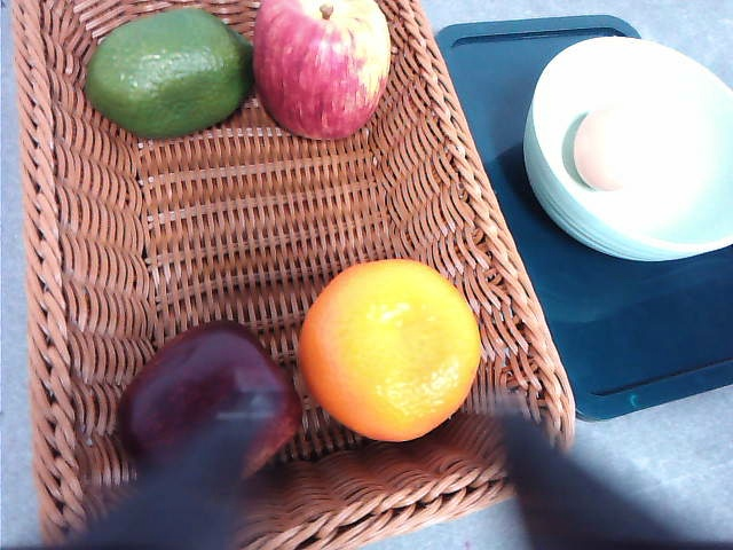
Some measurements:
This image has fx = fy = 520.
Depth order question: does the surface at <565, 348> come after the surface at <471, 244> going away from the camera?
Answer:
yes
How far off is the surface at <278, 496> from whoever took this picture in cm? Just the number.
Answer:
20.3
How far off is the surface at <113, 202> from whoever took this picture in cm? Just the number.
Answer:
25.0
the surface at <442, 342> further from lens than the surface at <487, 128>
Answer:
no
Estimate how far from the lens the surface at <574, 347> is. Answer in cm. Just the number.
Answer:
29.0
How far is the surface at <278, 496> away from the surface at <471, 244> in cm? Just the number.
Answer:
13.6
